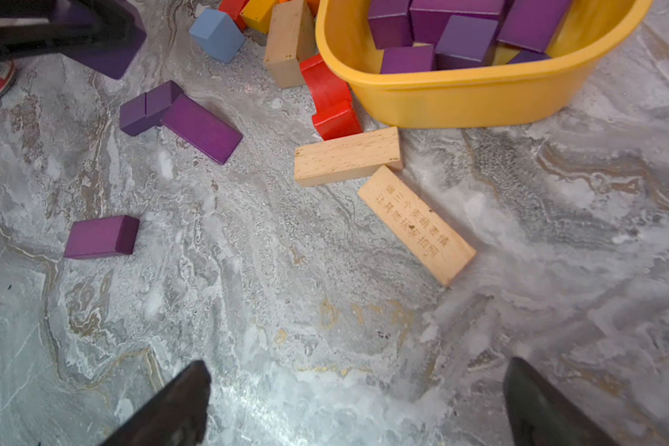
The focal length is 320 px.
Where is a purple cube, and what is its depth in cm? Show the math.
Position in the image: (403, 60)
Edge pixels: (382, 61), (434, 57)
Apparent span = sqrt((434 - 382)**2 + (61 - 57)**2) = 52 px
True span ~ 3.2 cm
Distance from the camera = focal length * true span / apparent span = 320 * 3.2 / 52 = 19.7 cm
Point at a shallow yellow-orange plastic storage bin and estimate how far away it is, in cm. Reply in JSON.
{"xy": [497, 95], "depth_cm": 16.3}
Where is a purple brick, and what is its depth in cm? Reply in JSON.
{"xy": [540, 7], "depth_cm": 18.8}
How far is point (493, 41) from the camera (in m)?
0.195
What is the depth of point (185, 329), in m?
0.222
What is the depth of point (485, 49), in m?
0.187
